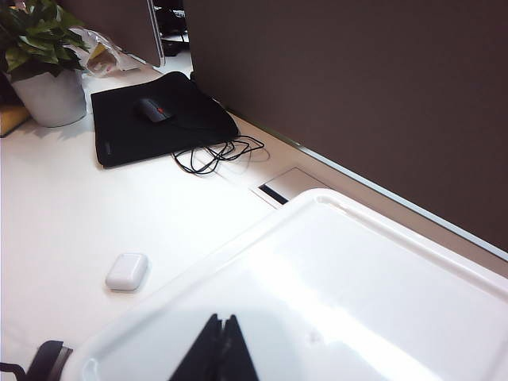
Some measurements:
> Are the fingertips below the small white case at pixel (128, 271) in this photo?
Yes.
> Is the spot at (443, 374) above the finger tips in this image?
No.
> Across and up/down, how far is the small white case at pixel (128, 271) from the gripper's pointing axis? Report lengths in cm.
Move 16.8 centimetres left and 25.9 centimetres down.
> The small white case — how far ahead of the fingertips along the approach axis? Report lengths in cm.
28.2 centimetres ahead.
